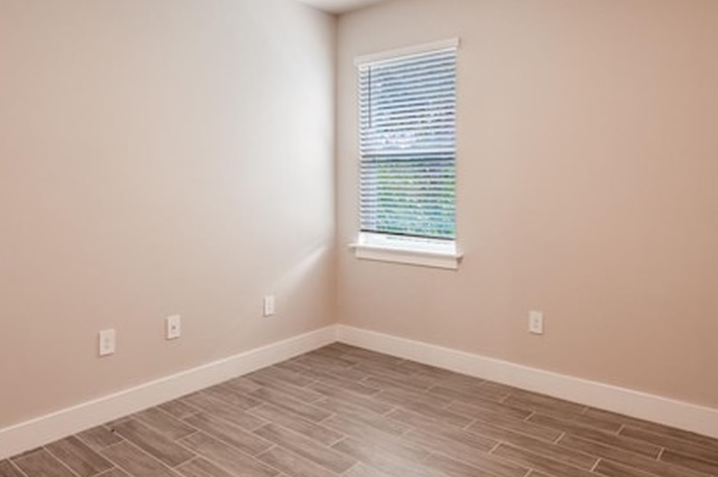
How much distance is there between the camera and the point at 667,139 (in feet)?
9.04

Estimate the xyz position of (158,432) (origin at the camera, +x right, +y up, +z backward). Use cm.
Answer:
(-100, -96, -280)

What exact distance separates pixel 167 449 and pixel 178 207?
1299 millimetres

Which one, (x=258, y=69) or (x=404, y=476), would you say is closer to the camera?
(x=404, y=476)

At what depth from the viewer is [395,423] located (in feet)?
9.53

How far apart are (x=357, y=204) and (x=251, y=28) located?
1.48 meters

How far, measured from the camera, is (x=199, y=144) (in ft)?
10.6

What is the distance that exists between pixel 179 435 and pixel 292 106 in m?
2.22

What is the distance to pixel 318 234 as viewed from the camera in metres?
4.14

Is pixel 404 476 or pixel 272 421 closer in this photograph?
pixel 404 476

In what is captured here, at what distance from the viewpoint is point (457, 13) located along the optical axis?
3.44m

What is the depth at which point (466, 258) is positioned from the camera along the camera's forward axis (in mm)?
3570

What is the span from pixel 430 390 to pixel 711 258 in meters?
1.66

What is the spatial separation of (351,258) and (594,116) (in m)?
2.00

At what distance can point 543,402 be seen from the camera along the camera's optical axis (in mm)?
3186

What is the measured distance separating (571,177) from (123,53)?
2579mm

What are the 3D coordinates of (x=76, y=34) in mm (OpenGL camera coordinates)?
(-1425, 1033, -2629)

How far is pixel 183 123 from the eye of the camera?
3.14 m

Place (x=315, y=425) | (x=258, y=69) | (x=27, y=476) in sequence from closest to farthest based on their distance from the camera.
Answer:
(x=27, y=476) < (x=315, y=425) < (x=258, y=69)

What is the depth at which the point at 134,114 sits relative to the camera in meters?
2.91

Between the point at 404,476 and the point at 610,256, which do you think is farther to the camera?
the point at 610,256

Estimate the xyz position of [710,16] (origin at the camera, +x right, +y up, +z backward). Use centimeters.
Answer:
(171, 109, -257)

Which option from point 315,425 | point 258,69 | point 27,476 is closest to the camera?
point 27,476
